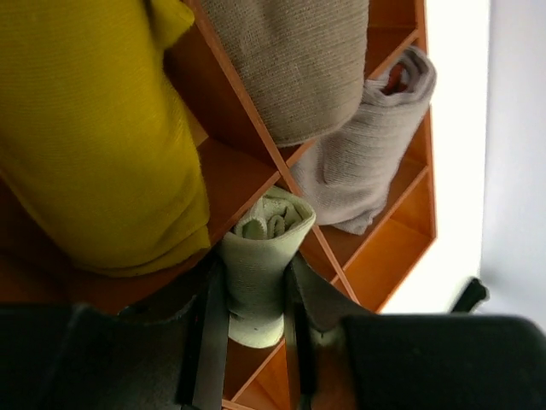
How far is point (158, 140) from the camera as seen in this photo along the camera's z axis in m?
0.089

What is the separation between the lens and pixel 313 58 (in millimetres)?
98

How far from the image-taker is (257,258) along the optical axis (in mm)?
111

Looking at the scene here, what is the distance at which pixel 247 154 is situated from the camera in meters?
0.125

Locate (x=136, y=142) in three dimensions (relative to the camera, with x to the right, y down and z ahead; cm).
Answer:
(-3.4, -1.7, 8.5)

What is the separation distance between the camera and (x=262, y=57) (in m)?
0.097

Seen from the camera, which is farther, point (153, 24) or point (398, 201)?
point (398, 201)

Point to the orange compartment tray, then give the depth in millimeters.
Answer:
(388, 256), 254 millimeters

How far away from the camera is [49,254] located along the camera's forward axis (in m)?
0.120

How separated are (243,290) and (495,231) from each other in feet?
1.770

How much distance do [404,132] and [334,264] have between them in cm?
6.9

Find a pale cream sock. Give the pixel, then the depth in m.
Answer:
(260, 256), 0.110 m

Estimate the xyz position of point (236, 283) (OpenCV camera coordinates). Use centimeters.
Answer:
(-1.3, 2.7, 11.9)

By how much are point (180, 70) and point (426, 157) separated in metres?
0.143

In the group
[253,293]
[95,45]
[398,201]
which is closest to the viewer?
[95,45]

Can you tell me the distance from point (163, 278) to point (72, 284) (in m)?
0.038

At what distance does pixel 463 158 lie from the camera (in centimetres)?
35.2

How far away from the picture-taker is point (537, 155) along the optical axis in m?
0.349

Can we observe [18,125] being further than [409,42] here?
No
